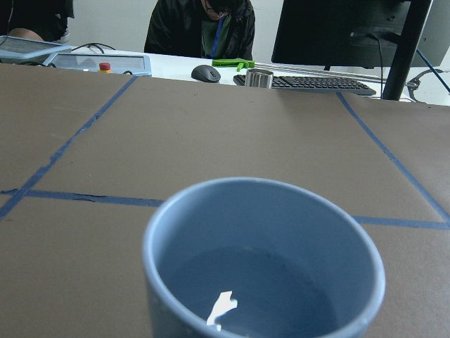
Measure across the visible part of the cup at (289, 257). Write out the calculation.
Actual size ≈ 7.8 cm
Edges: (143, 257), (380, 257)
Size in pixels = 380 - 143 = 237 px
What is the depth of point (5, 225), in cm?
25.3
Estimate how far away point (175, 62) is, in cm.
118.8
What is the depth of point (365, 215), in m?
0.312
